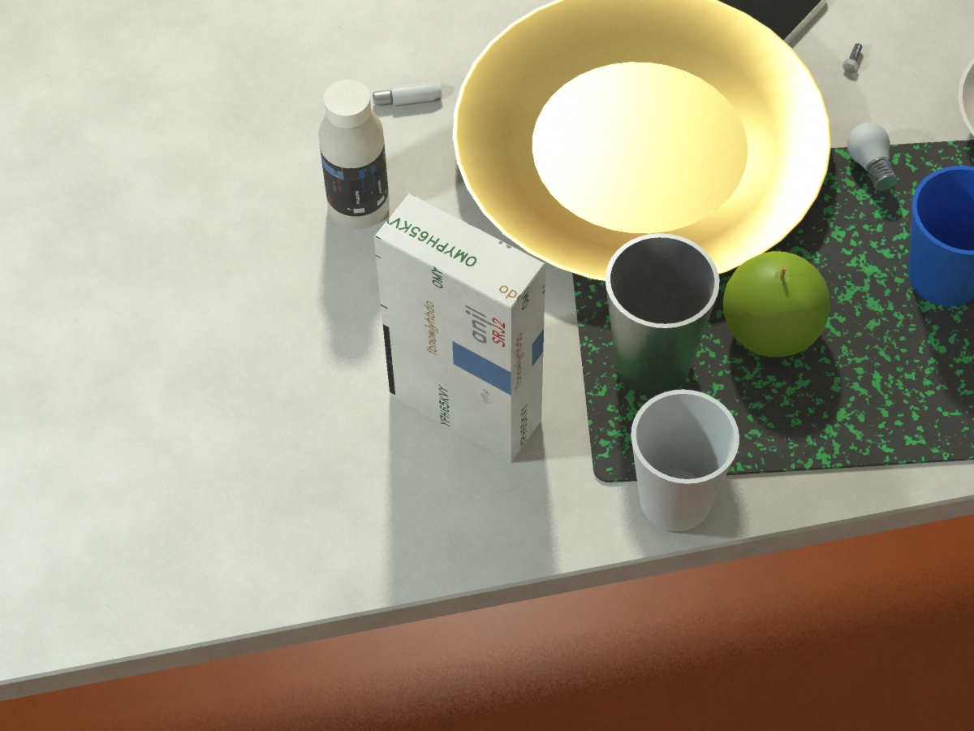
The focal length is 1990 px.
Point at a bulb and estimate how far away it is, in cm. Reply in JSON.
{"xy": [872, 153], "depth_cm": 138.2}
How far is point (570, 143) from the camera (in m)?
1.415
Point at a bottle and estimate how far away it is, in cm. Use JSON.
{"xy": [353, 157], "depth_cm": 131.7}
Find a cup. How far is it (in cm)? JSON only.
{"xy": [683, 452], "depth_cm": 126.2}
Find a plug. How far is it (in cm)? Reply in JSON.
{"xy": [408, 94], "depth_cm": 143.3}
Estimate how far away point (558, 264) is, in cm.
133.7
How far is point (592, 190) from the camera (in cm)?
139.3
